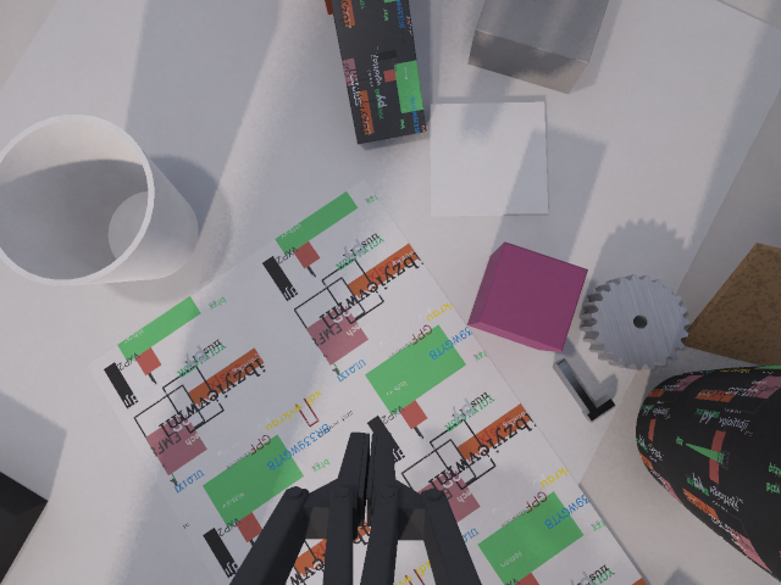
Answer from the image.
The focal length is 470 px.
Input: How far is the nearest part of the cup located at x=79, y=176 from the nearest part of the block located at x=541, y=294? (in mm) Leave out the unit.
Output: 168
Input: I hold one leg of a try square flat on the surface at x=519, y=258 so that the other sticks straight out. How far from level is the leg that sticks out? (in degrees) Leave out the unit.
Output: 90
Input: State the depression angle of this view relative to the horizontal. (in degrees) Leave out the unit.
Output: 84
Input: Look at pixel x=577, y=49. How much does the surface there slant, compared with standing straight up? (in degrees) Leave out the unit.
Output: 90
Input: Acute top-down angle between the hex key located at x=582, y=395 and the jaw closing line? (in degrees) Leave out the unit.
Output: 56
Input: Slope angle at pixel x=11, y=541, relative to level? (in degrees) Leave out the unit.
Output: 90
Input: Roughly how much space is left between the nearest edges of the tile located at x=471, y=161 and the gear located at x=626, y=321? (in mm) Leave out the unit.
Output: 53
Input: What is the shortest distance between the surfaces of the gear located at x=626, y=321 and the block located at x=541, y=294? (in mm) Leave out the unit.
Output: 17
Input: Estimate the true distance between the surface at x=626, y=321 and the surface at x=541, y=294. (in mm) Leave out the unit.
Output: 61
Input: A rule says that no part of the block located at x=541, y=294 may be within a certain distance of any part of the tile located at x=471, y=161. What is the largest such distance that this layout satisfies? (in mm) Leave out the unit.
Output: 26
